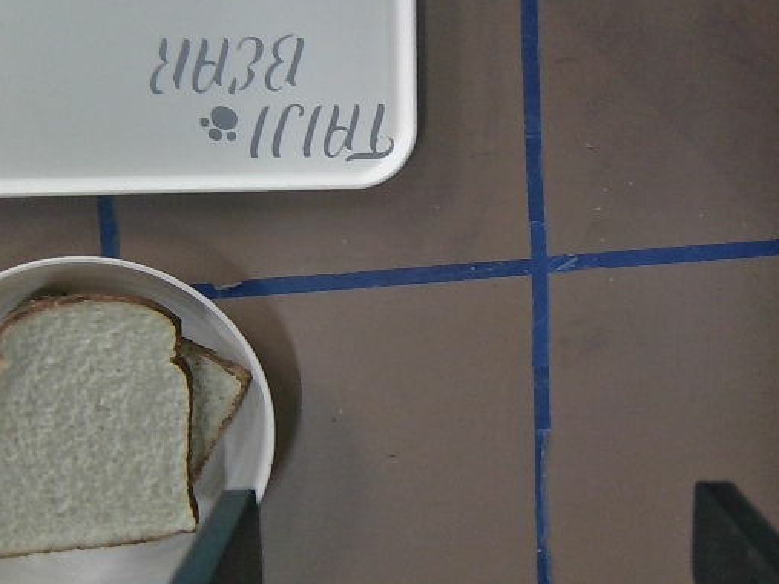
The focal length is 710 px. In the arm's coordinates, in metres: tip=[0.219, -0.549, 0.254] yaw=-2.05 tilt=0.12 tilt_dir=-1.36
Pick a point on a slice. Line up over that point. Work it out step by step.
Slice: at (83, 416)
Where the gripper would land: (398, 328)
Offset right in the picture ~ -0.165 m
Offset up in the picture ~ -0.033 m
Picture right, in the arm's axes = (cos(yaw), sin(yaw)) = (cos(-2.05), sin(-2.05)) = (-0.461, -0.887)
Picture up, in the arm's axes = (-sin(yaw), cos(yaw)) = (0.887, -0.461)
Move = offset right * picture right + offset up * picture up = -0.165 * (-0.461, -0.887) + (-0.033) * (0.887, -0.461) = (0.047, 0.162) m
New position = tip + move = (0.219, -0.549) + (0.047, 0.162) = (0.266, -0.387) m
Distance to move = sqrt(0.047**2 + 0.162**2) = 0.169 m
Lined up already (within 0.02 m)? 0.169 >= 0.02, so no
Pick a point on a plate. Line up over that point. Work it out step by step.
Plate: at (72, 580)
Where the gripper would land: (398, 328)
Offset right in the picture ~ -0.190 m
Offset up in the picture ~ -0.137 m
Picture right, in the arm's axes = (cos(yaw), sin(yaw)) = (cos(-2.05), sin(-2.05)) = (-0.461, -0.887)
Picture up, in the arm's axes = (-sin(yaw), cos(yaw)) = (0.887, -0.461)
Move = offset right * picture right + offset up * picture up = -0.190 * (-0.461, -0.887) + (-0.137) * (0.887, -0.461) = (-0.034, 0.232) m
New position = tip + move = (0.219, -0.549) + (-0.034, 0.232) = (0.185, -0.317) m
Distance to move = sqrt((-0.034)**2 + 0.232**2) = 0.234 m
Lined up already (within 0.02 m)? 0.234 >= 0.02, so no
